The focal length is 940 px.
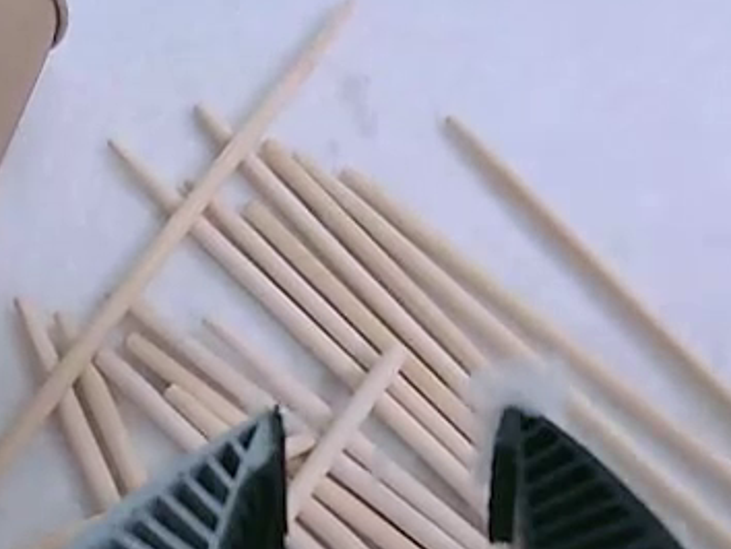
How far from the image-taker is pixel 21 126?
0.218 m

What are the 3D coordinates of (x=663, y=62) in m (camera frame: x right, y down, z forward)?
(0.079, -0.056, 0.251)

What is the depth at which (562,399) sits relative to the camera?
21.5 centimetres

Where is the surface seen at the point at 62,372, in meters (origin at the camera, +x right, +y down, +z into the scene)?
(-0.063, 0.020, 0.193)

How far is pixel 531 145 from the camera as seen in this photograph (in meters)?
0.238

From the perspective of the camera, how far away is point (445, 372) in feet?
0.694

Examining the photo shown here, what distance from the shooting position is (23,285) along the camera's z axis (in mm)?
206

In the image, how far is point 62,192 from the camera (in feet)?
0.705

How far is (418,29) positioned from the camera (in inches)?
9.57

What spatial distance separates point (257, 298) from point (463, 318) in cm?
4.8

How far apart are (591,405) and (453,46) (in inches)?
3.82

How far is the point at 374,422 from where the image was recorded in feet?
0.672

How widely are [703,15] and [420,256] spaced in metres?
0.109

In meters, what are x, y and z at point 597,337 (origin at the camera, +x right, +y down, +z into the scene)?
(0.054, 0.015, 0.223)

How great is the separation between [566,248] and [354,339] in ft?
0.192

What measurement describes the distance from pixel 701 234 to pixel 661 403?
46 mm

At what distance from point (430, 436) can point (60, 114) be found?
0.115 m

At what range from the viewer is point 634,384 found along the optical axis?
221 mm
